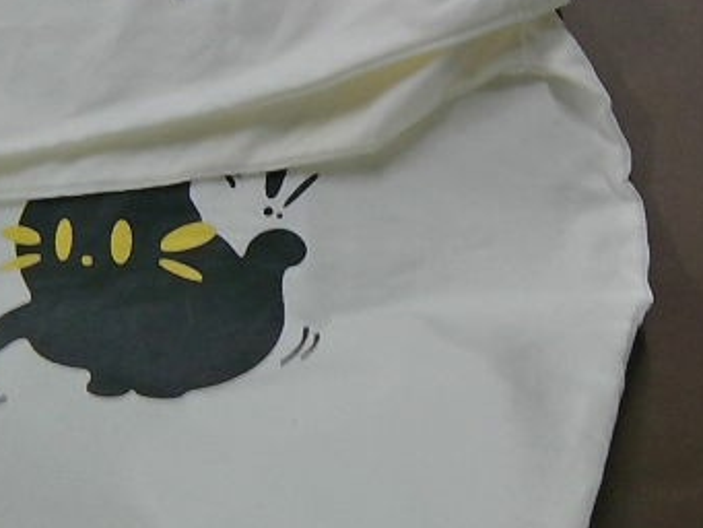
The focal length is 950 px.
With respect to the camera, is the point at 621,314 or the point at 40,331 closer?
the point at 621,314

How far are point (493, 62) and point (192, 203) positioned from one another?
0.156 meters

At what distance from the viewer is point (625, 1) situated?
16.06 inches

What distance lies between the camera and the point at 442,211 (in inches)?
16.72

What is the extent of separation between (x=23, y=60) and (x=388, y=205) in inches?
7.86

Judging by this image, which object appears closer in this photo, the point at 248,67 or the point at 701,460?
the point at 701,460

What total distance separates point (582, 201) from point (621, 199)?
0.055 ft

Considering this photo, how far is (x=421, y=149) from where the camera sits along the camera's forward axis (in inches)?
16.92

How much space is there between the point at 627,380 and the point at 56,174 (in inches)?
11.34

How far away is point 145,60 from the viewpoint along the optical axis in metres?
0.473

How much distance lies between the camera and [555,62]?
0.414 meters

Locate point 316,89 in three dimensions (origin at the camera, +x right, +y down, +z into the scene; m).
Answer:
(-0.016, -0.081, 0.446)

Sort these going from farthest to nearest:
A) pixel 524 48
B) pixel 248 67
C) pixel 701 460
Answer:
pixel 248 67
pixel 524 48
pixel 701 460

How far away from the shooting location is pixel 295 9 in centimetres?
45.2

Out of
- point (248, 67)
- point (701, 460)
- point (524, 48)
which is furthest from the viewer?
point (248, 67)

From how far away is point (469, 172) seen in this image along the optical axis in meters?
0.422

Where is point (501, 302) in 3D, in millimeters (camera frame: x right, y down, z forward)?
(65, 17, 411)

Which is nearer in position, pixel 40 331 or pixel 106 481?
pixel 106 481

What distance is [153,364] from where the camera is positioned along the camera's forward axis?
45.6 centimetres

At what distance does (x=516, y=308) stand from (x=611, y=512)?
95mm

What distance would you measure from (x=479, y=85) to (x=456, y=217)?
0.061 metres

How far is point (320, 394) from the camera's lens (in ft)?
1.399

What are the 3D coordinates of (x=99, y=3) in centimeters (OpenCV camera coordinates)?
(-12.1, -12.7, 48.1)
